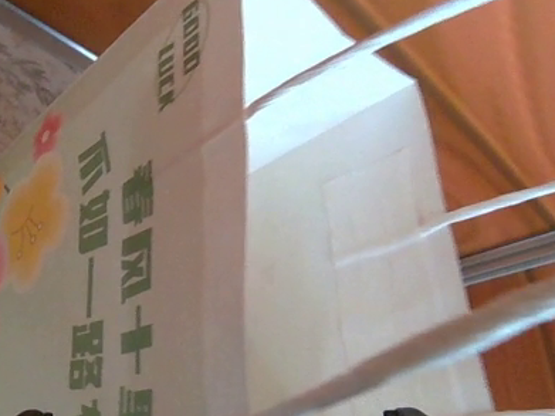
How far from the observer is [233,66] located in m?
0.14

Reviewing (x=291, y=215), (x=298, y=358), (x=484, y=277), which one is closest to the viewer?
(x=298, y=358)

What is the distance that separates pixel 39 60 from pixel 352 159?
11.96 inches

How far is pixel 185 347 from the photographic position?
4.95 inches

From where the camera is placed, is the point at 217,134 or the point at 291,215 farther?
the point at 291,215

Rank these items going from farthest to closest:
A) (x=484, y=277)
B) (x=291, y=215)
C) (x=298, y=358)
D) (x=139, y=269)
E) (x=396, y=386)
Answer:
(x=484, y=277) → (x=291, y=215) → (x=298, y=358) → (x=396, y=386) → (x=139, y=269)

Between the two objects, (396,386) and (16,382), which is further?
(396,386)

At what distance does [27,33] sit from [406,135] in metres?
0.34

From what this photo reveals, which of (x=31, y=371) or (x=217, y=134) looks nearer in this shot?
(x=217, y=134)

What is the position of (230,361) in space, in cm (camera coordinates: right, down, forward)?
(-1.0, 3.2, 11.3)

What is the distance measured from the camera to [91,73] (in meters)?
0.21

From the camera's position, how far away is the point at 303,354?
22.6 centimetres

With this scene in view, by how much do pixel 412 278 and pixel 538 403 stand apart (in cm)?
72.4

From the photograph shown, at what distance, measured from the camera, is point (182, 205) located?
143 mm

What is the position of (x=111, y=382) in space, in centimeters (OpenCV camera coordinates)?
(-4.6, 4.8, 14.6)

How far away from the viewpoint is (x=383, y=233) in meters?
0.23

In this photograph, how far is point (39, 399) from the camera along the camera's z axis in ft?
0.55

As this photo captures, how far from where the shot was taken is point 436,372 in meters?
0.20

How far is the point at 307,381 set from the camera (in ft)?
0.73

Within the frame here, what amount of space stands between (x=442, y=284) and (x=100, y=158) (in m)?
0.13

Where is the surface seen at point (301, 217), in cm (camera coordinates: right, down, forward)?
(1.0, 0.5, 24.6)

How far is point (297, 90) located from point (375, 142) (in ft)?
0.14

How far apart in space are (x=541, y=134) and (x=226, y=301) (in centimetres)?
64.9
